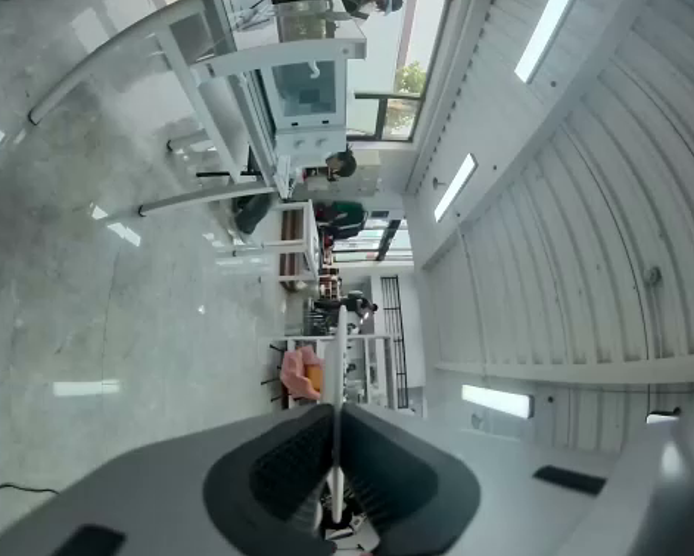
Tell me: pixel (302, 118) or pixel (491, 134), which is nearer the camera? It looks like pixel (302, 118) is nearer.
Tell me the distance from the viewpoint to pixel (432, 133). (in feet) Depth: 9.6 ft.
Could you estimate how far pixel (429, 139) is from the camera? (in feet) It's 9.9 ft away.
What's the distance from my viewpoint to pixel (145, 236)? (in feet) Roughly 2.6 ft.
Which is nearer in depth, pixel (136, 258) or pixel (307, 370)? Pixel (136, 258) is nearer the lens.
